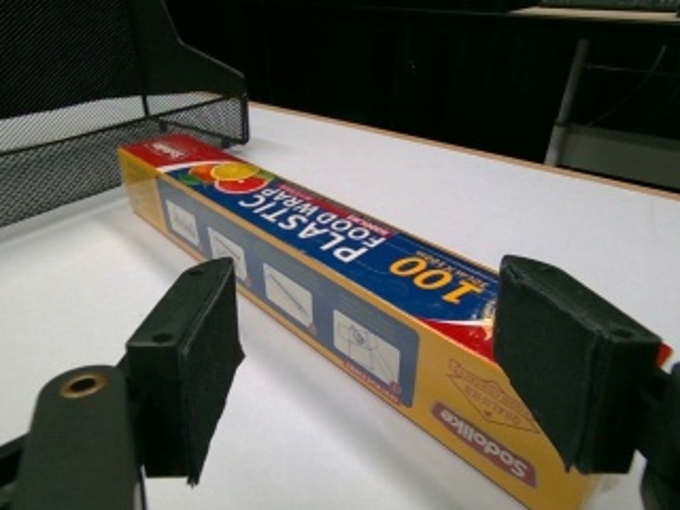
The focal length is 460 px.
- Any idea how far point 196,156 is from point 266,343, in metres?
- Point 196,156 and point 266,343 sit about 0.147 metres from each other.
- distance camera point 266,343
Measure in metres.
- The z-distance from the camera to point 266,343 is 0.245 metres.
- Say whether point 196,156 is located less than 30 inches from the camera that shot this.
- yes
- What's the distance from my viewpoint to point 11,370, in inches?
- Point 11,370 has a depth from the camera of 8.7 inches.
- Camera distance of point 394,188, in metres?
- Looking through the camera, point 394,188 is about 0.423 metres away.
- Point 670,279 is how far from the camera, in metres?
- The range from the camera to point 670,279 is 0.307 metres.
